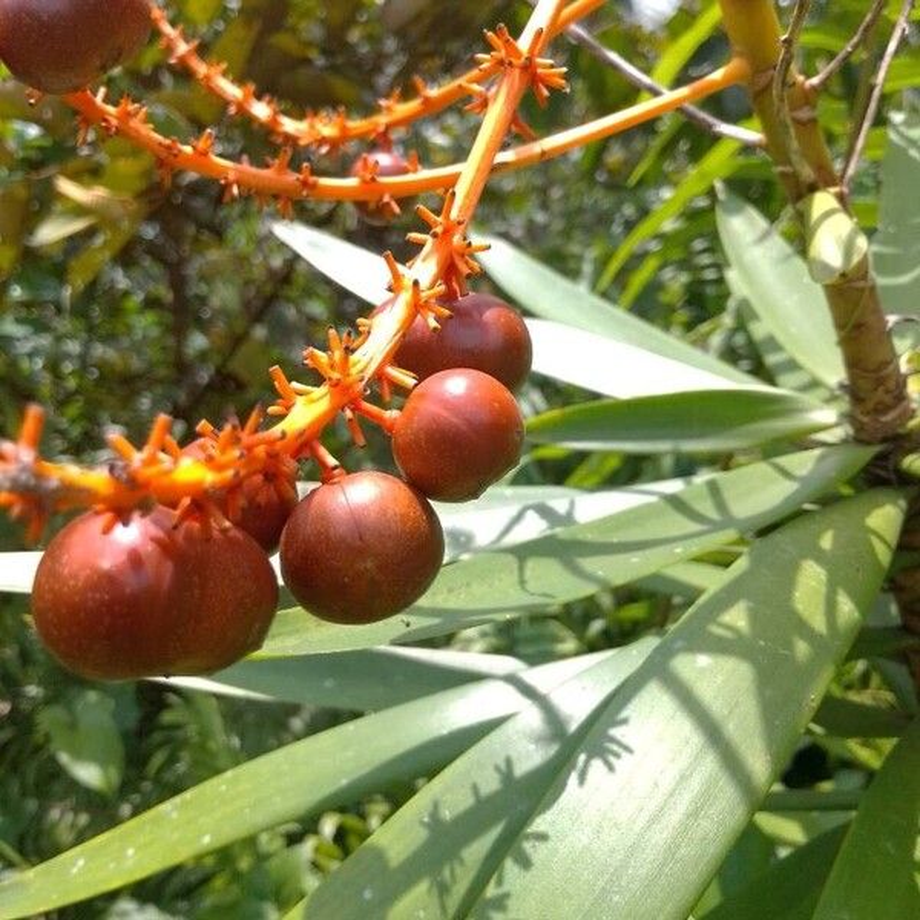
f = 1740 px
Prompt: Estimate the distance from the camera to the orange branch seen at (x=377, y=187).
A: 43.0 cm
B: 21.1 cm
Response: B

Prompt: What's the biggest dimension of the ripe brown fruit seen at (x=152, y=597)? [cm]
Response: 2.1 cm

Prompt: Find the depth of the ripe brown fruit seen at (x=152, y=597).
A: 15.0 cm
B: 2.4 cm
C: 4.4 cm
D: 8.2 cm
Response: A

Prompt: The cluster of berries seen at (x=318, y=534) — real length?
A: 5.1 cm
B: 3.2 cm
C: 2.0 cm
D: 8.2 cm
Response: A

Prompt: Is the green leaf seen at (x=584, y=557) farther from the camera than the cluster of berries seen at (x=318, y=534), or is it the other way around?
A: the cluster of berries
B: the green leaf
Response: B

